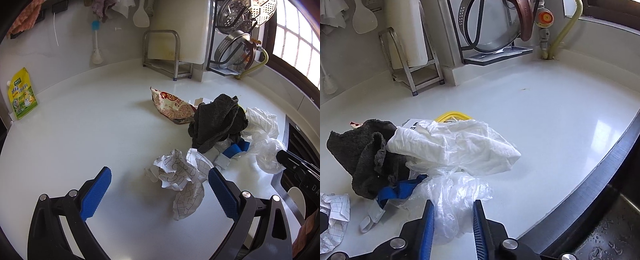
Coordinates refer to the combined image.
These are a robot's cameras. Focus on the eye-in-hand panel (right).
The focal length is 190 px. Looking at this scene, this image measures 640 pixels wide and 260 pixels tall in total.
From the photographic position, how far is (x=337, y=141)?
0.478 feet

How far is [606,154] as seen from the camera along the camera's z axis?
0.208 m

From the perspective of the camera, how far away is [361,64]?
1.627 ft

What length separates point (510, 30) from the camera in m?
0.415

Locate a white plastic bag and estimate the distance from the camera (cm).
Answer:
[452,145], 15.4 cm

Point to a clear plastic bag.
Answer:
[452, 193]

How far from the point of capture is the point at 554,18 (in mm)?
448

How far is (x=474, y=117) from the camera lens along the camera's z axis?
0.305 meters

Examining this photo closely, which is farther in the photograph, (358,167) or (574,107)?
(574,107)

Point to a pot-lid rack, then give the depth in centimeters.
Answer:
(493,25), 38.6 centimeters

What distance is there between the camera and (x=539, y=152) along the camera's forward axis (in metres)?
0.225

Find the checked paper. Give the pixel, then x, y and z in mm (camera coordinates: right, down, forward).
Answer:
(332, 209), at (-142, 72, 136)

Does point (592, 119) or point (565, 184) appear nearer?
point (565, 184)

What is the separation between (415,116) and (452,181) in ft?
0.774

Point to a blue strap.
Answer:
(398, 192)

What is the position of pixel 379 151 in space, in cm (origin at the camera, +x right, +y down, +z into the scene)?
(-8.9, 1.7, 15.6)

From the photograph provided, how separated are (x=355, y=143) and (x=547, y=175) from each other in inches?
7.70

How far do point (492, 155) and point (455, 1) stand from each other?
34.9 centimetres

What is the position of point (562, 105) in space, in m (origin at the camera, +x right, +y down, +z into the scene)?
(0.141, -0.046, 0.310)

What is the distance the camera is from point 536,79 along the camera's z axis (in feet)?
1.335

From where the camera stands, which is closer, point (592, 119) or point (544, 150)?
point (544, 150)

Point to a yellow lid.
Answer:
(452, 114)

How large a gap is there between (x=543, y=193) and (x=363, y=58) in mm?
595
